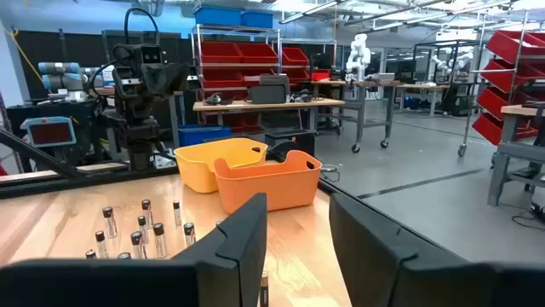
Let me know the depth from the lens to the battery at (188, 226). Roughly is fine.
Roughly 38 cm from the viewpoint.

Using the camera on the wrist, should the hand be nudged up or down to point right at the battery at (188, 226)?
Down, in its own frame.

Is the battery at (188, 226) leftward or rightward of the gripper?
Left, I think.

